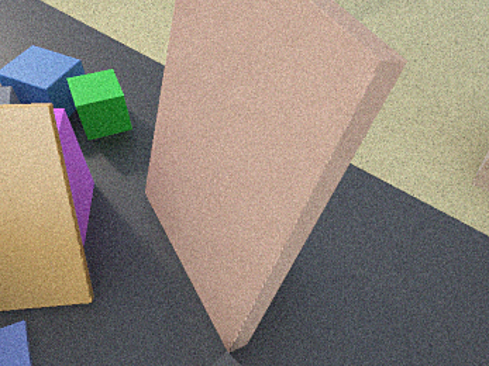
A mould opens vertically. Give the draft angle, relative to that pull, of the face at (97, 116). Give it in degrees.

0°

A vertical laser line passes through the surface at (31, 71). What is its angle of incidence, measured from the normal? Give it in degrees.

0°

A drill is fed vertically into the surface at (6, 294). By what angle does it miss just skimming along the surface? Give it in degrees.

27°

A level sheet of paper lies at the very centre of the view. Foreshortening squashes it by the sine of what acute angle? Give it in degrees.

50°

